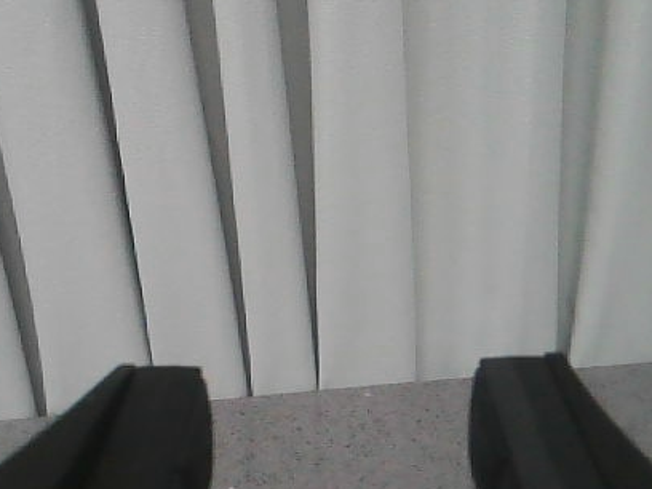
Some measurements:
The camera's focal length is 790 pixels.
The distance between the lens and the spot at pixel (x=168, y=213) is 64 cm.
Relative to the camera, the spot at pixel (x=19, y=80) sits at a depth of 60 cm.
From the viewpoint of this photo, the spot at pixel (x=453, y=31) is 65 cm away.
The spot at pixel (x=478, y=3) lies at roughly 63 cm from the camera.
Relative to the camera, the spot at pixel (x=561, y=90) sits at a depth of 66 cm.
